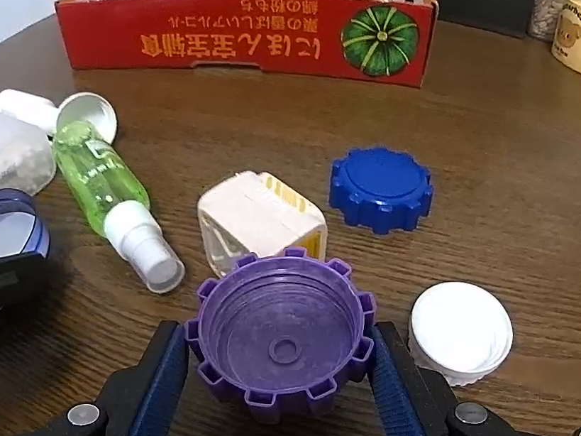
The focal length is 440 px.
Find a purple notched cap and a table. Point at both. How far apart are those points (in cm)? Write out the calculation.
Purple notched cap: at (281, 337), depth ≈ 12.2 cm
Table: at (567, 230), depth ≈ 20.3 cm
Offset across the image ≈ 16.2 cm
Depth offset = 20.3 - 12.2 = 8.1 cm
Total distance = √(offset across the image² + depth offset²) = √(16.2² + 8.1²) = 18.1 cm
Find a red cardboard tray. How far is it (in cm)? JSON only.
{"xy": [247, 42], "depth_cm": 32.1}
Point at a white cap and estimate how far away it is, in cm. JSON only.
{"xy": [460, 329], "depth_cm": 14.5}
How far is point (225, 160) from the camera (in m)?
0.249
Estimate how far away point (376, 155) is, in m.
0.220
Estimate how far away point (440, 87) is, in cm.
32.3
